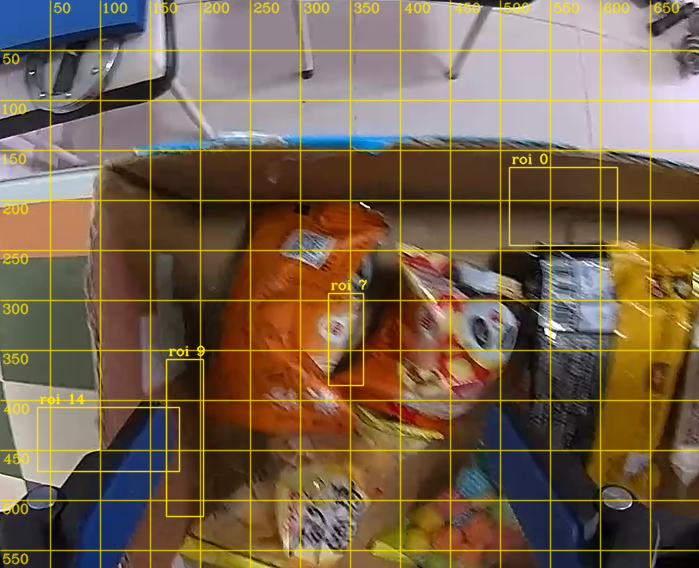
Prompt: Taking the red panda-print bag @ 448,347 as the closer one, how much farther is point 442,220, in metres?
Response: 0.044 m

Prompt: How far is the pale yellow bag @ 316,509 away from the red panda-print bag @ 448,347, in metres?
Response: 0.086 m

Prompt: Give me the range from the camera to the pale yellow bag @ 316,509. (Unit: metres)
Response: 0.171 m

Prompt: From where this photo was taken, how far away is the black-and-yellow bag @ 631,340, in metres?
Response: 0.189 m

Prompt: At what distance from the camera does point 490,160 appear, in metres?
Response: 0.125 m

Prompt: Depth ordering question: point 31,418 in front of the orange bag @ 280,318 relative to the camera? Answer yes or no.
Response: No

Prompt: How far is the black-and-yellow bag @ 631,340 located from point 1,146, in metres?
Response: 1.174 m

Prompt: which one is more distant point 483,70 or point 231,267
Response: Point 483,70

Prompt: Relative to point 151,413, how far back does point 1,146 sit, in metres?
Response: 0.683 m

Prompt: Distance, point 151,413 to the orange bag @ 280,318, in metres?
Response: 0.072 m

